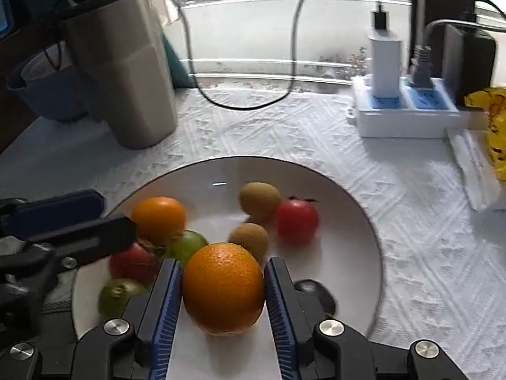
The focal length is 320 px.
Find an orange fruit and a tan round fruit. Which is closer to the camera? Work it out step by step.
Orange fruit: pixel (222, 278), depth: about 10.9 cm
Tan round fruit: pixel (259, 199), depth: about 20.3 cm
Comparison: 10.9 < 20.3
Closer to the camera: orange fruit
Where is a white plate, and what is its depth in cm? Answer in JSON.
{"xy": [225, 379], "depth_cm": 14.1}
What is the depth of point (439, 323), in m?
0.138
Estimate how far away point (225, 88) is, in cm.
37.4
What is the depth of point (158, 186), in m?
0.229
